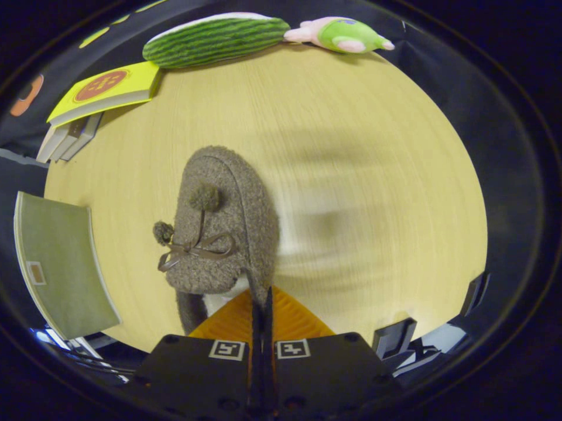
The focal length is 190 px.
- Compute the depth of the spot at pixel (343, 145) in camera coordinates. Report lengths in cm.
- Roughly 19.3 cm
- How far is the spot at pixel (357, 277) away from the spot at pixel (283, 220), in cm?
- Roughly 9.8 cm
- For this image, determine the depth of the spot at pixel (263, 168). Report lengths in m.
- Roughly 0.203 m
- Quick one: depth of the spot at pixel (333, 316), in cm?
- Roughly 16.1 cm
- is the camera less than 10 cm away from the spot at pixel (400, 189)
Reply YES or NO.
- NO
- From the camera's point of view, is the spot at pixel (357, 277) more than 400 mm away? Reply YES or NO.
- NO
